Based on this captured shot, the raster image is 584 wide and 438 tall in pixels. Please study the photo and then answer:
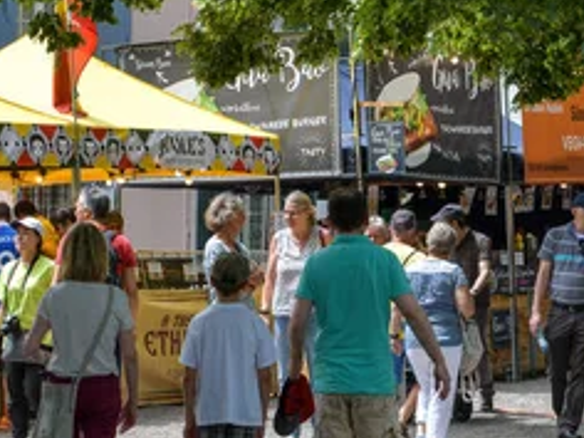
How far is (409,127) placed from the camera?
24.0m

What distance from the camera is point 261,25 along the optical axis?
66.3 feet

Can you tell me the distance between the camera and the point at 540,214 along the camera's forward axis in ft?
97.4

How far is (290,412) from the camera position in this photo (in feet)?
35.3

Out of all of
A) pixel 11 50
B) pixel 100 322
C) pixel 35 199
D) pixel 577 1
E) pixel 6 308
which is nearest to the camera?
pixel 100 322

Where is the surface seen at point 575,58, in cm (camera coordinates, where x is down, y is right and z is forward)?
(-142, 249, 2022)

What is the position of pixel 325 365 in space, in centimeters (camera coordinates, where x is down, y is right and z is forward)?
(69, 16, 1071)

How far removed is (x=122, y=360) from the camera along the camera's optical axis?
34.8 ft

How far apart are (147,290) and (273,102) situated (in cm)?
397

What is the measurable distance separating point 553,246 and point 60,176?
25.6 ft

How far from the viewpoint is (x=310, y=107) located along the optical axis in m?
23.9

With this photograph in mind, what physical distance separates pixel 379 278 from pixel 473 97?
1469 cm

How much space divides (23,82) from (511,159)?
6640mm

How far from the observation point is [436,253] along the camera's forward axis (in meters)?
16.1

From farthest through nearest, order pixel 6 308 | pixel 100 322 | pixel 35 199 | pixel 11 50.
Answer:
pixel 35 199 > pixel 11 50 > pixel 6 308 > pixel 100 322

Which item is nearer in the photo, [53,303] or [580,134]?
[53,303]

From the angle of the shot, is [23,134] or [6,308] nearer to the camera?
[6,308]

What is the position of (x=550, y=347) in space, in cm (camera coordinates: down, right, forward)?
(98, 196, 1737)

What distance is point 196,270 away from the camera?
25.0 m

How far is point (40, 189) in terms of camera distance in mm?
33602

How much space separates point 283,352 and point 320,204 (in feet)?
36.5

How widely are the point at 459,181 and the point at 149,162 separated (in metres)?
5.35

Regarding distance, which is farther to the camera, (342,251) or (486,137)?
(486,137)
